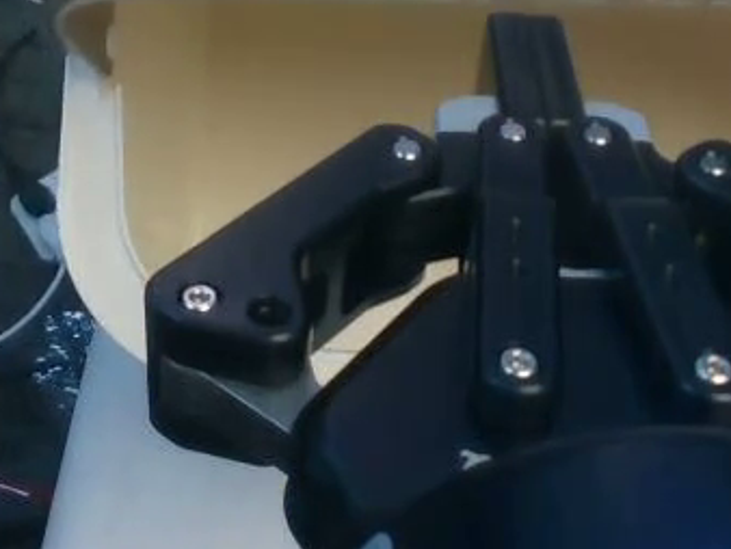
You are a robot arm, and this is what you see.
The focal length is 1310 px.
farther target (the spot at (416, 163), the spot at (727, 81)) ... spot at (727, 81)
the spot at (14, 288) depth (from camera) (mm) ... 1431
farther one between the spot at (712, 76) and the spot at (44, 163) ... spot at (44, 163)
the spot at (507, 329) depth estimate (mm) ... 150
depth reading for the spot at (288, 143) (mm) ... 600
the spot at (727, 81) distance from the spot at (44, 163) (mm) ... 992
